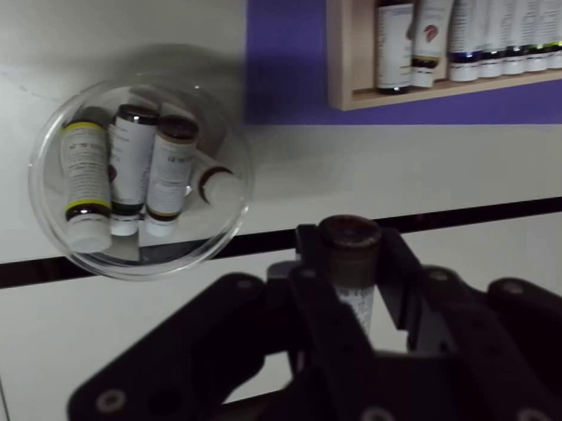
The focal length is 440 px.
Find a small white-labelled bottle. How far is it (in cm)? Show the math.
Location: (175, 137)
Opposite edges: (158, 237), (180, 116)
Span in pixels = sqrt((180 - 158)^2 + (237 - 116)^2) = 123 px
Real span: about 7.3 cm
Depth = focal length * real span / span in pixels = 440 * 7.3 / 123 = 26.1 cm
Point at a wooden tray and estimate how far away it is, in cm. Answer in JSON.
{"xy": [356, 74], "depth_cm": 32.9}
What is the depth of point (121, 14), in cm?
27.0
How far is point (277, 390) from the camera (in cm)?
43.4
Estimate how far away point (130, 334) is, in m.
0.357
